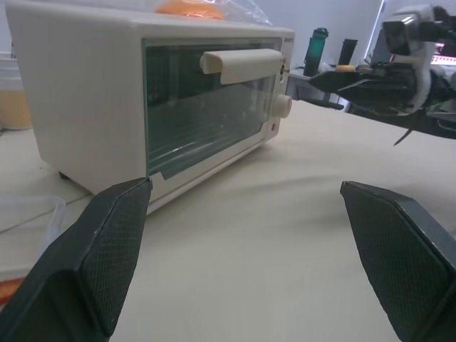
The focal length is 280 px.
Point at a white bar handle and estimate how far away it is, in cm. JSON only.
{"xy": [238, 65], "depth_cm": 26.3}
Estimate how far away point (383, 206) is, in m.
0.078
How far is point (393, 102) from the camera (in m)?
0.305
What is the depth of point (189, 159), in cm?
29.2
